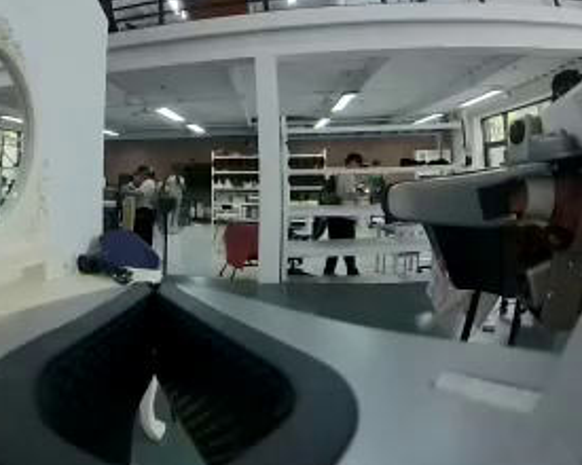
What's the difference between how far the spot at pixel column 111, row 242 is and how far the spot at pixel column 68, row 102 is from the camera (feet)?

1.4 feet

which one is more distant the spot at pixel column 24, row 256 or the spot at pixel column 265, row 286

The spot at pixel column 265, row 286

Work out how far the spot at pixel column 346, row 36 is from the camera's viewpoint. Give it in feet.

9.8 feet

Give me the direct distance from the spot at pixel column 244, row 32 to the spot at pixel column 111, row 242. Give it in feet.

8.4 feet

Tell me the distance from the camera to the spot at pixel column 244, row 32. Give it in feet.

9.4 feet

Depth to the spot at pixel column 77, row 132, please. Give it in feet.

3.6 feet

